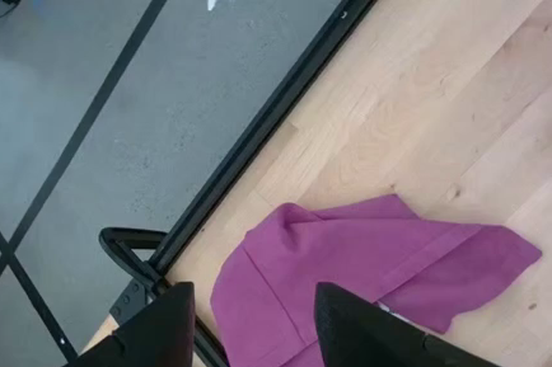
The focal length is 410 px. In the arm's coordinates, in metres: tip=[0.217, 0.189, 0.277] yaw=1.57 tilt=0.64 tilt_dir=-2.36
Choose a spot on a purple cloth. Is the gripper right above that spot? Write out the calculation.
Purple cloth: pixel (433, 267)
Where the gripper would land: (382, 280)
Gap right in the picture ≈ 0.038 m
Gap up in the picture ≈ 0.011 m
Picture right, in the arm's axes = (cos(yaw), sin(yaw)) = (cos(1.57), sin(1.57)) = (0.001, 1.000)
Picture up, in the arm's axes = (-sin(yaw), cos(yaw)) = (-1.000, 0.001)
Move = gap right * picture right + gap up * picture up = 0.038 * (0.001, 1.000) + 0.011 * (-1.000, 0.001) = (-0.011, 0.038) m
Goal = tip + move = (0.217, 0.189) + (-0.011, 0.038) = (0.206, 0.227) m
Length of the move = sqrt((-0.011)^2 + 0.038^2) = 0.040 m
Lined up (within 0.02 m)? 0.040 >= 0.02, so no
